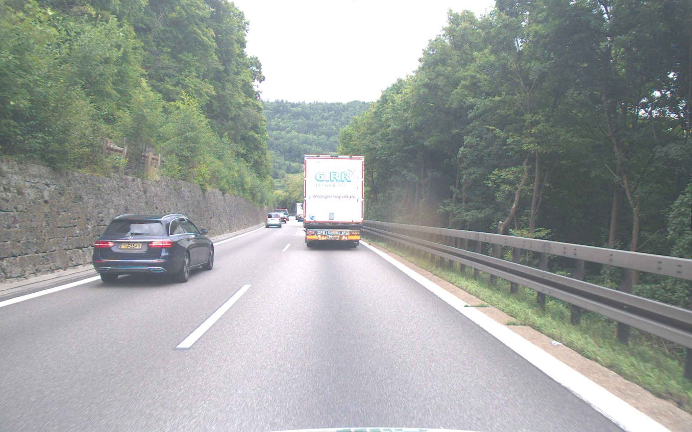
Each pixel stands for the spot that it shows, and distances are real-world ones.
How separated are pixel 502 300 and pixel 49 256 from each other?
10.7 metres

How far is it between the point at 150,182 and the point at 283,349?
65.1 feet

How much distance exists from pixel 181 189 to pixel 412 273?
17377 mm

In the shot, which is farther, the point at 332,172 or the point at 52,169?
the point at 332,172

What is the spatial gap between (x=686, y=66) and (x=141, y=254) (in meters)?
12.8

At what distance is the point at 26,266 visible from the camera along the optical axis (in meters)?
12.9

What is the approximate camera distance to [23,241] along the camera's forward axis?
1300 centimetres

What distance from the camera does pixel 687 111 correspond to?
56.9ft

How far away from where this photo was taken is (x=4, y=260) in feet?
39.7

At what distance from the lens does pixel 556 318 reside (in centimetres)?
847

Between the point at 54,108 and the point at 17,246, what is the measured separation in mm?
5254

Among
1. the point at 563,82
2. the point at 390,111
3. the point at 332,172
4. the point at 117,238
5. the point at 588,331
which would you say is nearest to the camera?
the point at 588,331

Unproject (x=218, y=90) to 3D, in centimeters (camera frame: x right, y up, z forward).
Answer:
(-1462, 1271, 6382)

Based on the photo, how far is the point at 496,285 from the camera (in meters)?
11.8

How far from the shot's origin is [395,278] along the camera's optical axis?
14457mm

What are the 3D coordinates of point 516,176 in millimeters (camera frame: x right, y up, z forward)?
(5952, 1254, 21027)

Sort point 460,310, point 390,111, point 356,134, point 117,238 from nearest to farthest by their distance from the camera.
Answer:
point 460,310 → point 117,238 → point 390,111 → point 356,134

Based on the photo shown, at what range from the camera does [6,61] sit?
39.2 ft

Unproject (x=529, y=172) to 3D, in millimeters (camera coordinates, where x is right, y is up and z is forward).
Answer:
(6563, 1419, 21517)

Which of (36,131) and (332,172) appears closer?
(36,131)

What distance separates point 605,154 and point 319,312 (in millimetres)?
15776

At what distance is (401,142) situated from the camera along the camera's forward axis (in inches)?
1813

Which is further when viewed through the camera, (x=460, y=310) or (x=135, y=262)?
(x=135, y=262)
